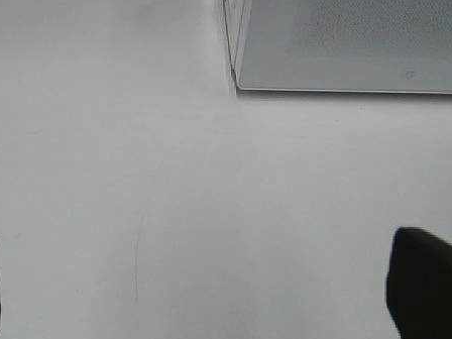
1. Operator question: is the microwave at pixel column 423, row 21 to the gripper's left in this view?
no
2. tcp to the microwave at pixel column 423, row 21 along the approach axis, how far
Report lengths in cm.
~38.2 centimetres
